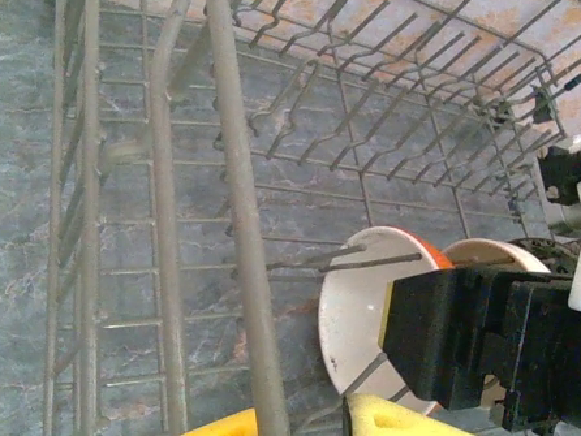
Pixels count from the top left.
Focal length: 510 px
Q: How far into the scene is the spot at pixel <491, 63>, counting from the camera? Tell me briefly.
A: 0.559 metres, roughly.
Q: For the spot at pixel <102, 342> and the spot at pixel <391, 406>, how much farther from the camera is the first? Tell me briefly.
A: It's 0.211 metres farther away.
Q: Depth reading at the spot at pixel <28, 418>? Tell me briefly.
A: Roughly 0.261 metres from the viewpoint.
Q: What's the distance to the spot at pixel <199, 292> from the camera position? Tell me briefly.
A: 0.337 metres, roughly.
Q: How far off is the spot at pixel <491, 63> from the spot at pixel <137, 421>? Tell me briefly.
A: It comes to 0.500 metres.
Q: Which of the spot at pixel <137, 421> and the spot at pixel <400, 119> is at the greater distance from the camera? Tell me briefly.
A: I'd go with the spot at pixel <400, 119>.
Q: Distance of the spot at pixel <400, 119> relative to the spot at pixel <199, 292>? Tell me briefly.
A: About 0.300 metres apart.
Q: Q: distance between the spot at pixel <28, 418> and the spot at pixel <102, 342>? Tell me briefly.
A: Just about 0.052 metres.
